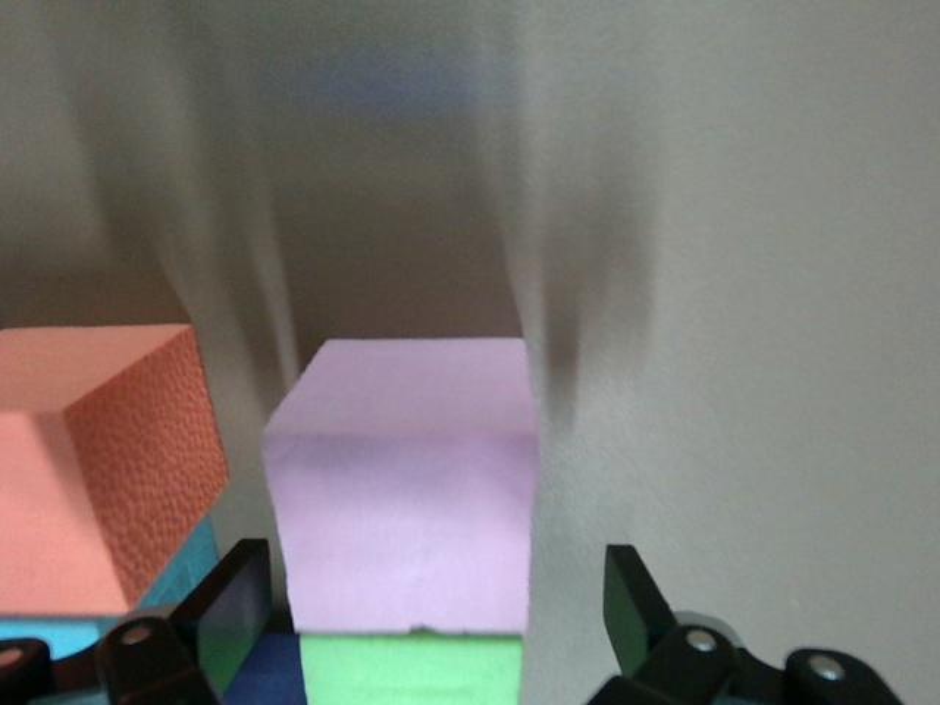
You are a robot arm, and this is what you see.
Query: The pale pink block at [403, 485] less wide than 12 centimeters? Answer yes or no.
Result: yes
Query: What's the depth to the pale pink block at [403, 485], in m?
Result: 0.125 meters
